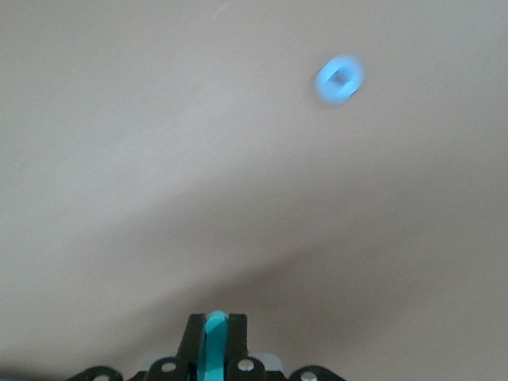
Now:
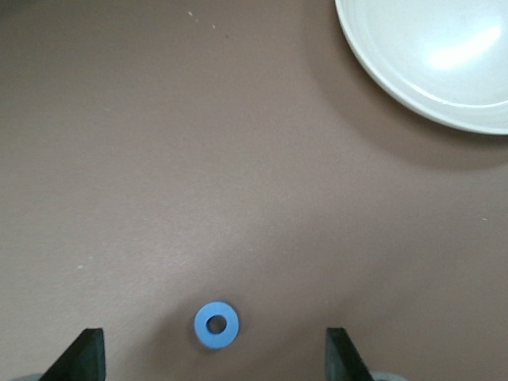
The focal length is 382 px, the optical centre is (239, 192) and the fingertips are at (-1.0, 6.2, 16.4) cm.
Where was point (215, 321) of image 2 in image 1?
[337, 77]
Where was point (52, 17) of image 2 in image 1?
out of view
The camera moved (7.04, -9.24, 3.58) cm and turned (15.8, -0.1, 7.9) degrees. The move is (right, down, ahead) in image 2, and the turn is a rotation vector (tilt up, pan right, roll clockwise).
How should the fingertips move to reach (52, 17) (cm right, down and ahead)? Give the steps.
In image 1: out of view, so can't triangulate
Depth by eye ≈ 26.2 cm
Right of the camera ≈ -13.0 cm
Down from the camera ≈ -12.2 cm
Offset = (right, down, depth) - fingertips = (-13.0, -12.2, 26.2) - (-1.0, 6.2, 16.4) = (-12.0, -18.4, 9.8) cm
Between the fingers? no
